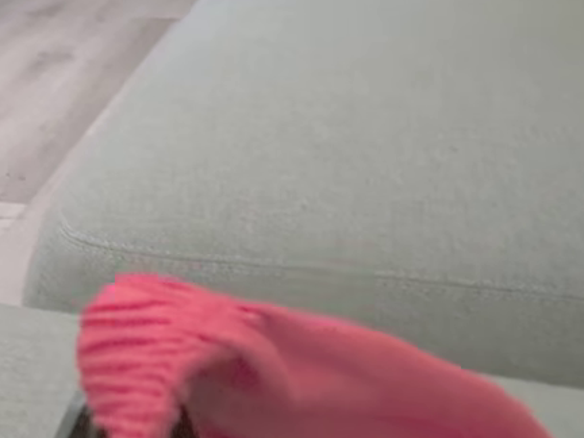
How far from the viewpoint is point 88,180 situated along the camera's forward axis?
492mm

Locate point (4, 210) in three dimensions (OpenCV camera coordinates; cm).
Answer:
(-49.8, -2.6, 112.8)

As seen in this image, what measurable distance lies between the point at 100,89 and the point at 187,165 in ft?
4.115

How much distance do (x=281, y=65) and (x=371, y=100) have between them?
4.23 inches

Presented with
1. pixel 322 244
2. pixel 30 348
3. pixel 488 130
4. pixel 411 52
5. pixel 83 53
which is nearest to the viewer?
pixel 30 348

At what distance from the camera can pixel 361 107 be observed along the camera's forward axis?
1.831 ft

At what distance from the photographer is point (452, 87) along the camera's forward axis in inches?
23.38

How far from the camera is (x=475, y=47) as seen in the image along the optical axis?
2.256 feet

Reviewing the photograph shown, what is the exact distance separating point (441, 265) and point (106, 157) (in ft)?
0.833

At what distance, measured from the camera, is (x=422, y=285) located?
16.80 inches

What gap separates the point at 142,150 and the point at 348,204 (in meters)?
0.161

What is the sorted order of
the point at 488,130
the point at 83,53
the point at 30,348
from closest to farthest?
1. the point at 30,348
2. the point at 488,130
3. the point at 83,53

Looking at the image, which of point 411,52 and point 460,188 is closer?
point 460,188

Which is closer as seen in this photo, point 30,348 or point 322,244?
point 30,348

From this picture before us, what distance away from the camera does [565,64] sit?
66.4 cm

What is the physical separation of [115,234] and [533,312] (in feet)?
0.840

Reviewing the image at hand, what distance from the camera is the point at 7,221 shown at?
1.096 metres

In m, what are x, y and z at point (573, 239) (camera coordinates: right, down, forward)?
(0.160, 0.016, 0.446)

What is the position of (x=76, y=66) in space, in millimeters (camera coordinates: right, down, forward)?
(-565, -408, 1790)

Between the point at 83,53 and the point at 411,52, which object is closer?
the point at 411,52

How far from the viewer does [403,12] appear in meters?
0.784

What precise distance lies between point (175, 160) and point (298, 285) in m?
0.141

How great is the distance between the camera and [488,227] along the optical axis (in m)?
0.449
